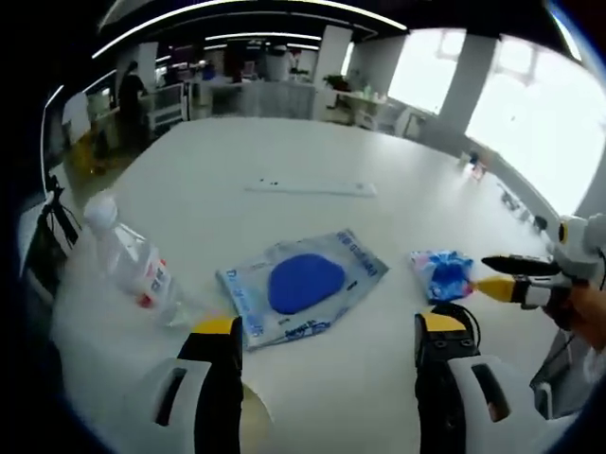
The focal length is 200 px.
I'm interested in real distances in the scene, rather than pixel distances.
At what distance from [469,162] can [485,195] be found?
0.479 m

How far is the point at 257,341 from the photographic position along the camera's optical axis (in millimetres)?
192

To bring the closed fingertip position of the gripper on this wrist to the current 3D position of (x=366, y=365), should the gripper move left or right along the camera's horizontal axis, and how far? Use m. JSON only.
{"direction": "right", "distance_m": 0.056}

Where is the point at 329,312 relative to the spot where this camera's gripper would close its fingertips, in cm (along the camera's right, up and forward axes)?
(1.2, -4.9, 11.2)

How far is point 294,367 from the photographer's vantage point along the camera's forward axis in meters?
0.187

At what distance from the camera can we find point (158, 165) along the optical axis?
40.8 cm

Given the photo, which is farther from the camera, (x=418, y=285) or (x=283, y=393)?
(x=418, y=285)

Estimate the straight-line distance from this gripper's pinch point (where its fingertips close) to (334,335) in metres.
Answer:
0.126

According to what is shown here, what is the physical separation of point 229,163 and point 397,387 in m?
0.567

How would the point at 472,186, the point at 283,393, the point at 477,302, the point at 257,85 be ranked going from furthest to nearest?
the point at 257,85
the point at 472,186
the point at 477,302
the point at 283,393

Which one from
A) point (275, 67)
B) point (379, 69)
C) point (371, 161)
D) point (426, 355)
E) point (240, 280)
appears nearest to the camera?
point (426, 355)

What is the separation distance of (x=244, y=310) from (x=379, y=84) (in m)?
4.886

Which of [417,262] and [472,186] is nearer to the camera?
[417,262]

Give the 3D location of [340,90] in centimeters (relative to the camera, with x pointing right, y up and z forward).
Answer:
(28.6, 230.2, 265.5)

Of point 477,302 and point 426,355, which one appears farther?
point 477,302

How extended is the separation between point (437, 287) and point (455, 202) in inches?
16.33

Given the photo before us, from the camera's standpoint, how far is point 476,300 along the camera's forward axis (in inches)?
11.50

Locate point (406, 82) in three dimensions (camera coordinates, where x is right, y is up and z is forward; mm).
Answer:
(1557, 2778, 2716)

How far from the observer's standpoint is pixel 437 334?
3.12 inches

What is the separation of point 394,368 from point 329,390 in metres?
0.087

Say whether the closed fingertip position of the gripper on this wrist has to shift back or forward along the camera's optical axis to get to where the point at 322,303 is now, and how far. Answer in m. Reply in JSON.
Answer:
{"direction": "forward", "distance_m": 0.121}

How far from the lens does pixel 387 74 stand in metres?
3.132

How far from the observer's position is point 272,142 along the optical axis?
0.588 metres

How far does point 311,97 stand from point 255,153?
779mm

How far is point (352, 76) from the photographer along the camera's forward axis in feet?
13.403

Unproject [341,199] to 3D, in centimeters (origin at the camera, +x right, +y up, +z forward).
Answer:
(4.0, 7.1, 42.5)

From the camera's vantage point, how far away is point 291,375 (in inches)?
7.07
